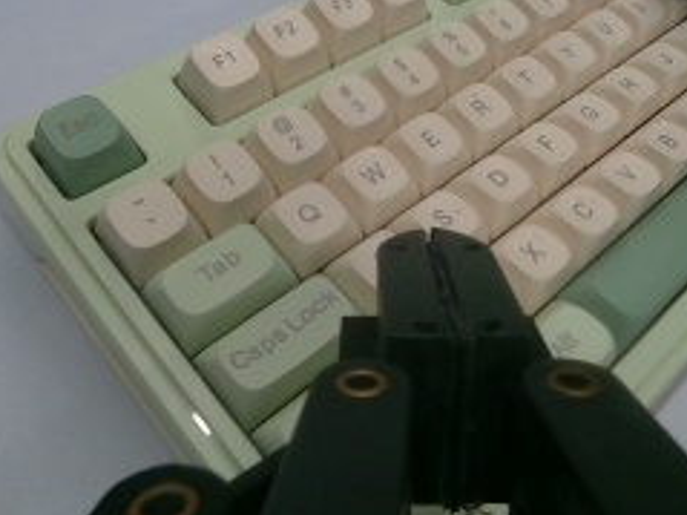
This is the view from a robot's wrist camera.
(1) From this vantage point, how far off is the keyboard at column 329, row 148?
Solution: 14.8 centimeters
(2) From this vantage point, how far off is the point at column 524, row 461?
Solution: 6.8 centimeters
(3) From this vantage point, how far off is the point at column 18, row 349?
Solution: 15.0 centimeters
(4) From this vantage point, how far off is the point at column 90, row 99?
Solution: 14.1 centimeters
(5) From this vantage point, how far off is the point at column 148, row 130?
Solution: 15.1 centimeters
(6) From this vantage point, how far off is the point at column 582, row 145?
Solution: 16.1 centimeters
